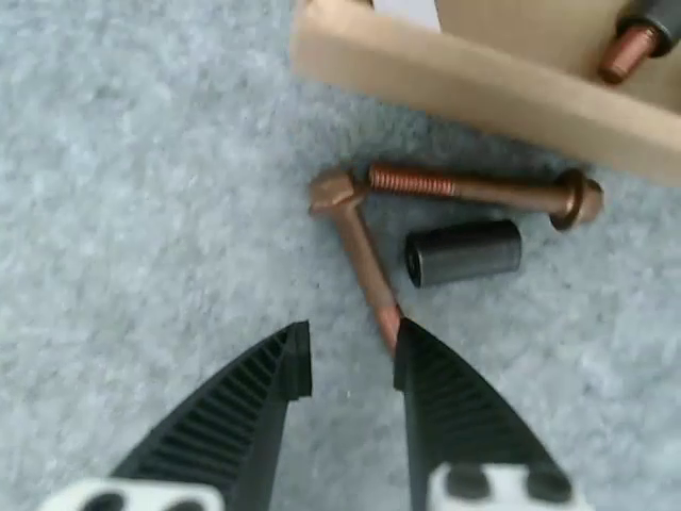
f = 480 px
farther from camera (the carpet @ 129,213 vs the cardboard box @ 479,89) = The carpet.
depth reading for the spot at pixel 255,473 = 89 mm.
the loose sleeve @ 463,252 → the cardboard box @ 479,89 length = 64 mm.
